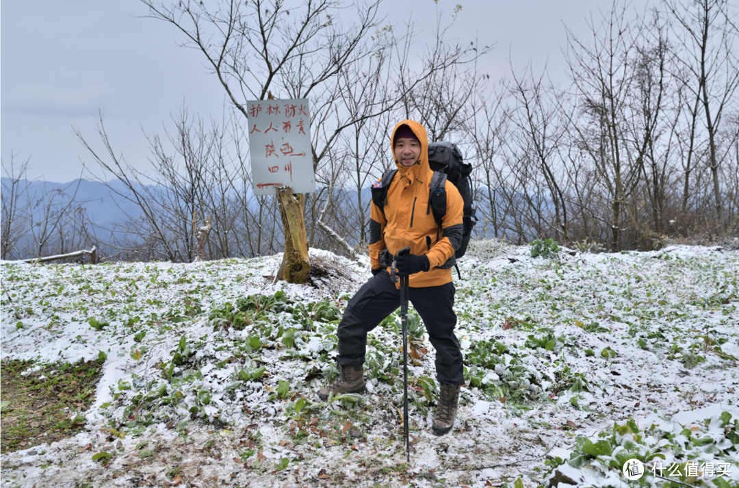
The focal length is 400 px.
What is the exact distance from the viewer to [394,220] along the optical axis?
2.85 meters

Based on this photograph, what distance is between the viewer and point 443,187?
2.71m

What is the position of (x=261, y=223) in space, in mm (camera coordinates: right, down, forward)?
(-4189, -793, 15578)

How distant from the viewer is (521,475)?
249 cm

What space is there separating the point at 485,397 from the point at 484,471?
952mm

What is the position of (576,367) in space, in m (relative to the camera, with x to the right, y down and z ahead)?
(2.09, 1.25, 4.08)

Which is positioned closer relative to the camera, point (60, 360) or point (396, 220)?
point (396, 220)

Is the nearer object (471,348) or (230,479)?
(230,479)

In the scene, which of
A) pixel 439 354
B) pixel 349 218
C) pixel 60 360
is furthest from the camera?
pixel 349 218

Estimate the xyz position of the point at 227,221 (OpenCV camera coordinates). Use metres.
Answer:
(-5.37, -0.85, 15.27)

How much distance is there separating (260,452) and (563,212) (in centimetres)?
1394

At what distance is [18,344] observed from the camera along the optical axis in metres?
4.62

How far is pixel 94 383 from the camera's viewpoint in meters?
3.76

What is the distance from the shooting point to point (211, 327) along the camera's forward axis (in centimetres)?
423

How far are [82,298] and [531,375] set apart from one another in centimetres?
591

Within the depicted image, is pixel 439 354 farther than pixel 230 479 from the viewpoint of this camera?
Yes

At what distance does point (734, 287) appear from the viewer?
618 cm

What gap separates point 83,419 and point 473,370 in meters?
3.27

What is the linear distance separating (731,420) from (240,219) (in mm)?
15295

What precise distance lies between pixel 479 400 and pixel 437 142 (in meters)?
2.19

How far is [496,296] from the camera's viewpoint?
6855 millimetres

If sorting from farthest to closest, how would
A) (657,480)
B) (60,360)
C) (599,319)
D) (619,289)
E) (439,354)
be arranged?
(619,289) > (599,319) > (60,360) > (439,354) > (657,480)

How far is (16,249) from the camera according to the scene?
44.3 feet
